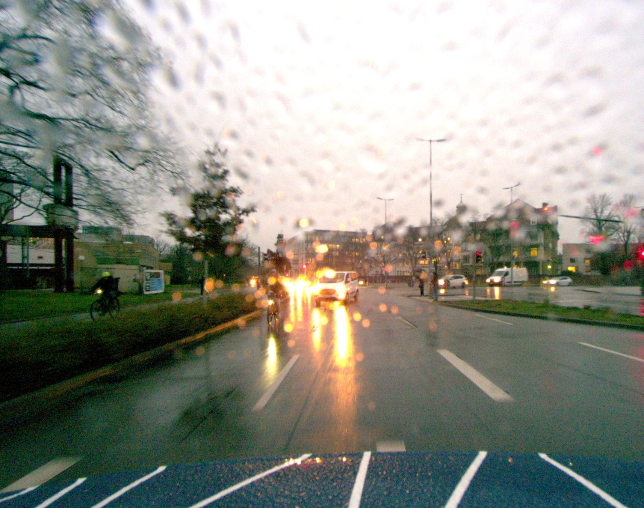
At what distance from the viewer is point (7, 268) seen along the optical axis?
27804 millimetres

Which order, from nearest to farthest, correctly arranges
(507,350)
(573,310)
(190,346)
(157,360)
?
(507,350) → (157,360) → (190,346) → (573,310)

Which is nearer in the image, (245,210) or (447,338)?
(447,338)

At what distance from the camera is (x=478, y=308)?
1424 cm

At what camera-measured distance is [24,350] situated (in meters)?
5.64

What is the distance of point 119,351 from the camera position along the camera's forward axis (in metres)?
7.23

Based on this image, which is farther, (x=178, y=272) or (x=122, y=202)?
(x=178, y=272)

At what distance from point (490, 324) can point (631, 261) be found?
87.4 m

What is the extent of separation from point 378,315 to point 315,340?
5.70 metres

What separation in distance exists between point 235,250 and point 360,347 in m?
7.17

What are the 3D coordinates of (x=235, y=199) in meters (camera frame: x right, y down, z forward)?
(-3.09, -2.00, 13.52)

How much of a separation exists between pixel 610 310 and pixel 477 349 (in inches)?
329

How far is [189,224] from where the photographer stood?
12.0m

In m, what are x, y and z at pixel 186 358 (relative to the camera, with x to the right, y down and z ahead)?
(-3.42, 2.74, 9.31)

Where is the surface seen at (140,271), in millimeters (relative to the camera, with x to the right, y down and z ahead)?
(-13071, 1437, 27456)

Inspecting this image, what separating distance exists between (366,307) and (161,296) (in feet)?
52.4

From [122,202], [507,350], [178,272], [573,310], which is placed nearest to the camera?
[507,350]

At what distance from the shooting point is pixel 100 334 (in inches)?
291

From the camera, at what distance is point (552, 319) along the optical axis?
32.5ft

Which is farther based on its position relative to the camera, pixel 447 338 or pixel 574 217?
pixel 574 217

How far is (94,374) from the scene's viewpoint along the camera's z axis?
6424 mm

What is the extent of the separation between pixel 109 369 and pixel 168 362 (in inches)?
89.3

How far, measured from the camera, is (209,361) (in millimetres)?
7446
